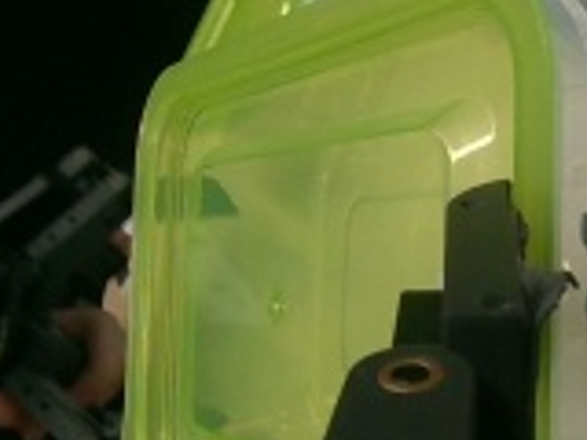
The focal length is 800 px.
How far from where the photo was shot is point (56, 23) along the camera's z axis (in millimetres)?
1191

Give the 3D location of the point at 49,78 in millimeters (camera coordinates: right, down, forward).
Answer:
(-327, -197, 1214)

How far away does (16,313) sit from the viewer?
0.35m

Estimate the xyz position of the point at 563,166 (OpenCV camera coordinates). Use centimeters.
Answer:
(3.4, -0.7, 9.6)

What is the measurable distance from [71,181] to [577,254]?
0.30 meters

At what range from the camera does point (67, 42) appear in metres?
1.20

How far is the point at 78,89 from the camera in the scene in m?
1.23

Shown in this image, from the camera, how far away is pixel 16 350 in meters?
0.35

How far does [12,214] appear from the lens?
368 mm

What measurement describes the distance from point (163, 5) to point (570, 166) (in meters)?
1.19

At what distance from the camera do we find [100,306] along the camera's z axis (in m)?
0.39

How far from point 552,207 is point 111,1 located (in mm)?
1185

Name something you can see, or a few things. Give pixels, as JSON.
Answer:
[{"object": "container", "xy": [317, 258]}]

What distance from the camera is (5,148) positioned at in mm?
1226
